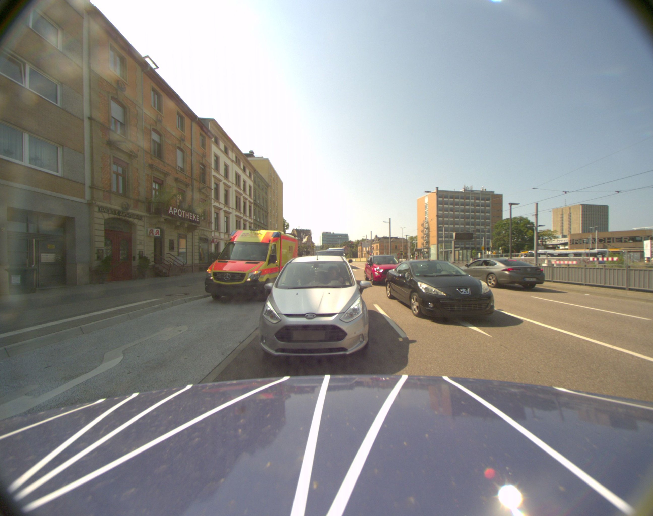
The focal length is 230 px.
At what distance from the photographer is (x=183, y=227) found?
19.5 metres

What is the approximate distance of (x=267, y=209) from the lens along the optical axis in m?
47.6

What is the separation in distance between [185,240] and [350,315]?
22.4m

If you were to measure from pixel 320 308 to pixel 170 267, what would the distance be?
1772cm

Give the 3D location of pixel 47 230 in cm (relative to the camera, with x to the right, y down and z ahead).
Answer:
(-1379, -148, 1130)

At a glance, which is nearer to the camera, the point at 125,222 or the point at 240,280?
the point at 240,280

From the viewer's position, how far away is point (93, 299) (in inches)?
345

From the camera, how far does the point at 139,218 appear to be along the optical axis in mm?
15719

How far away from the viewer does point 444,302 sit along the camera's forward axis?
4.99m

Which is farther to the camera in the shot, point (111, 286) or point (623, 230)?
point (623, 230)

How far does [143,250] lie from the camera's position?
52.8ft

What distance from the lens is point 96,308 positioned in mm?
6867

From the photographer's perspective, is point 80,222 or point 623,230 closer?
point 80,222

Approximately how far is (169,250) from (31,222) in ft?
27.0

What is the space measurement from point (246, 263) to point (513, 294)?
35.5ft

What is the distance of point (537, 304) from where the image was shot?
295 inches

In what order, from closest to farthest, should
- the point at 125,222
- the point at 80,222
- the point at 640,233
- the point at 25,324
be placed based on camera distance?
the point at 25,324
the point at 80,222
the point at 125,222
the point at 640,233

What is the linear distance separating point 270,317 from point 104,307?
7.13m

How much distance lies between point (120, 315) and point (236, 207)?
2918cm

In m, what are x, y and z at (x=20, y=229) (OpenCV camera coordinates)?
(-13.79, -1.40, 10.28)

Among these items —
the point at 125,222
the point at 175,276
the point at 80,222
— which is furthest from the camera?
the point at 175,276

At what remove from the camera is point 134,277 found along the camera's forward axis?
15485 mm

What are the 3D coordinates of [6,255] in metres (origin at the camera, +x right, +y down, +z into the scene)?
(-13.28, -0.22, 9.48)
